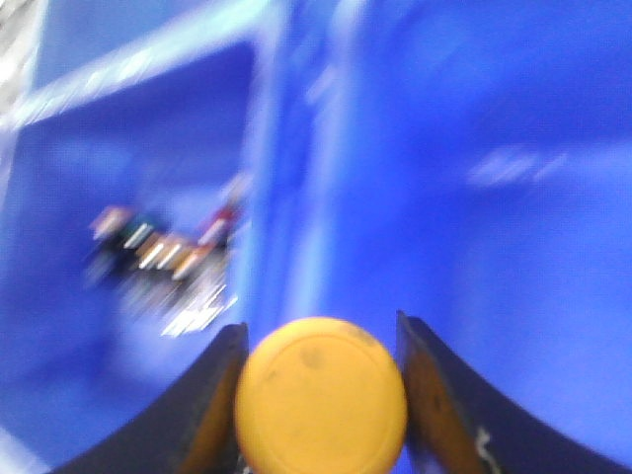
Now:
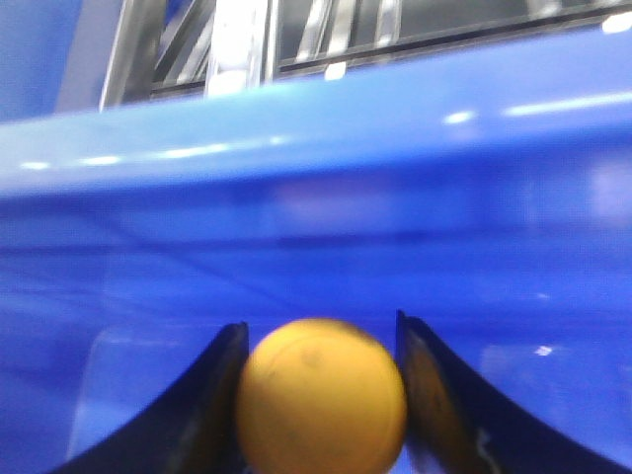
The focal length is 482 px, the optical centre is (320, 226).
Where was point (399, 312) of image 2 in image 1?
on the gripper
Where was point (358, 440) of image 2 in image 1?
moved
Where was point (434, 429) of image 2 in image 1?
on the gripper
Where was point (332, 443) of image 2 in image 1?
moved
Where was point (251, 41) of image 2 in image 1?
out of view
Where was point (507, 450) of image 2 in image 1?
on the gripper
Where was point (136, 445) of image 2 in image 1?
on the gripper
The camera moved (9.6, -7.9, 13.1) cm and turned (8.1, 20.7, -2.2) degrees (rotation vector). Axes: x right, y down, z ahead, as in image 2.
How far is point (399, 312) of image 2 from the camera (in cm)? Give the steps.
In image 1: it moves with the camera, so can't triangulate
Estimated depth ≈ 12.7 cm
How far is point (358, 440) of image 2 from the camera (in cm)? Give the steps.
In image 1: it moved, so can't triangulate
Estimated depth ≈ 8.4 cm
